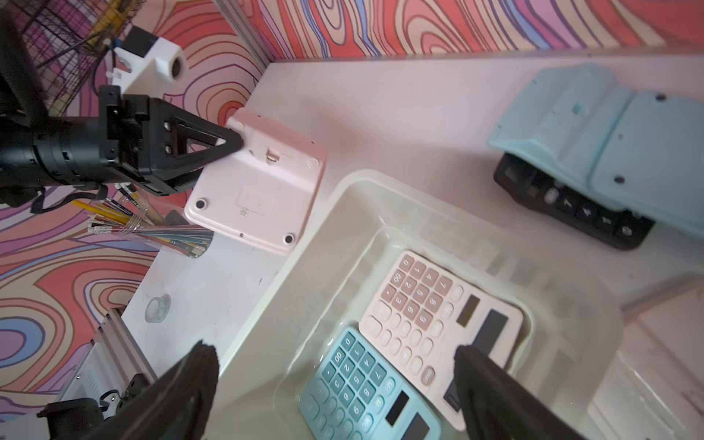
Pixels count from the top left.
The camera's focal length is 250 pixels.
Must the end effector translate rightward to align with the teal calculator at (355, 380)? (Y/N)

Y

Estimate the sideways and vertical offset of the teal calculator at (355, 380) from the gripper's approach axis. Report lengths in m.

0.016 m to the right; 0.199 m down

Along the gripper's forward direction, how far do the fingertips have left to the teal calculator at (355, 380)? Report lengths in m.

0.118 m

